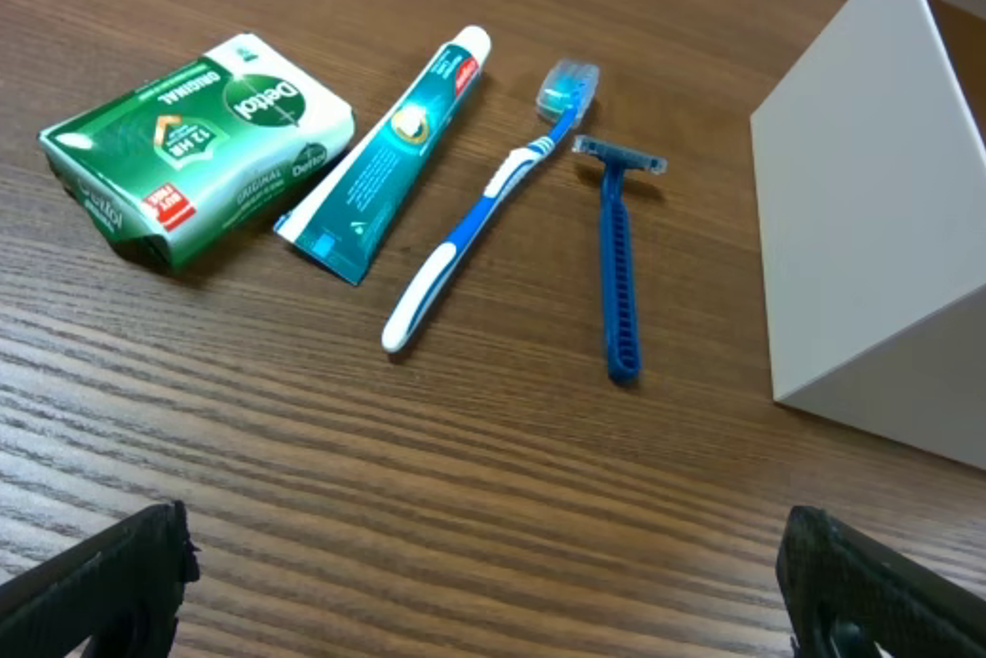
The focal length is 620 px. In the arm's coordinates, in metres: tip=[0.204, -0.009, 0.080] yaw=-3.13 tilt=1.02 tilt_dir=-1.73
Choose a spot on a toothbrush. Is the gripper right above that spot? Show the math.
Toothbrush: at (568, 88)
Spot straight below the gripper: (388, 604)
Offset right in the image ≈ 0.064 m
Offset up in the image ≈ 0.228 m
Image right, in the arm's axes = (cos(yaw), sin(yaw)) = (cos(-3.13), sin(-3.13)) = (-1.000, -0.012)
Image up, in the arm's axes = (-sin(yaw), cos(yaw)) = (0.012, -1.000)
Move = offset right × image right + offset up × image up = 0.064 × (-1.000, -0.012) + 0.228 × (0.012, -1.000) = (-0.061, -0.229) m
New position = tip + move = (0.204, -0.009) + (-0.061, -0.229) = (0.143, -0.238) m
Distance to move = √((-0.061)² + (-0.229)²) = 0.237 m
Lined up (within 0.02 m)? 0.237 ≥ 0.02, so no
